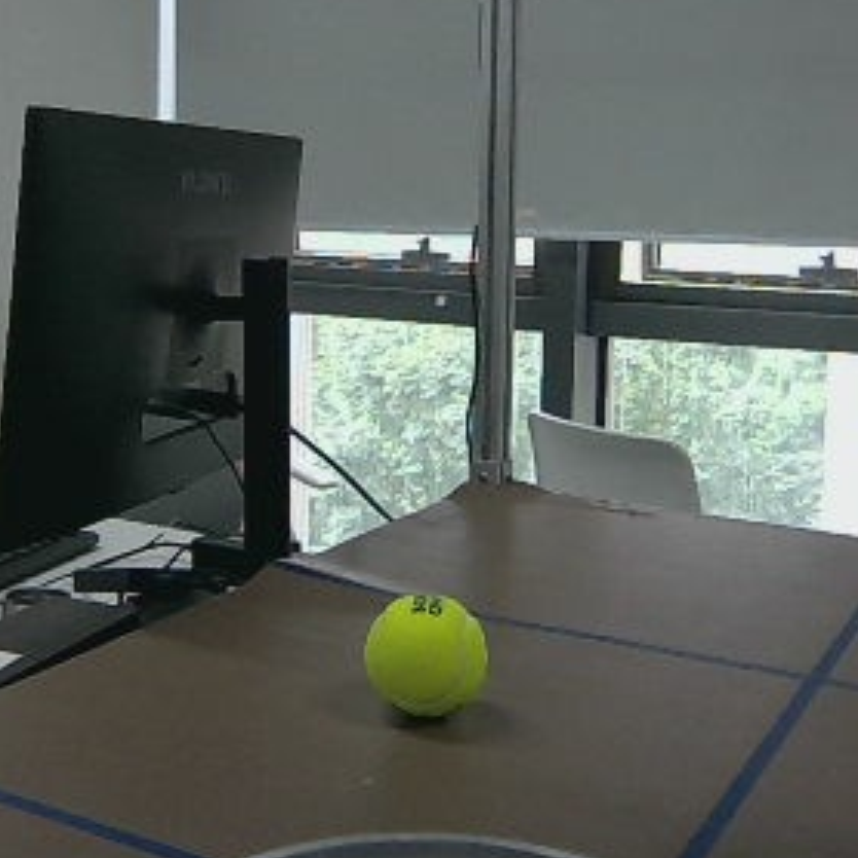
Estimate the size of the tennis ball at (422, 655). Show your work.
Actual size ≈ 6.7 cm
Opposite edges: (365, 655), (486, 655)
Apparent size = 486 - 365 = 121 px
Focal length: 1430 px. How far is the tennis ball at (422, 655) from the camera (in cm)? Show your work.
Distance from the camera = focal length * actual size / apparent size = 1430 * 6.7 / 121 = 79.2 cm
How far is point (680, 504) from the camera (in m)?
2.01
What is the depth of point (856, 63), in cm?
243.9
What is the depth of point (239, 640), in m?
0.92
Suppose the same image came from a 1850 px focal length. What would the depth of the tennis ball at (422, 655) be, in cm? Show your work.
Distance from the camera = focal length * actual size / apparent size = 1850 * 6.7 / 121 = 102.4 cm
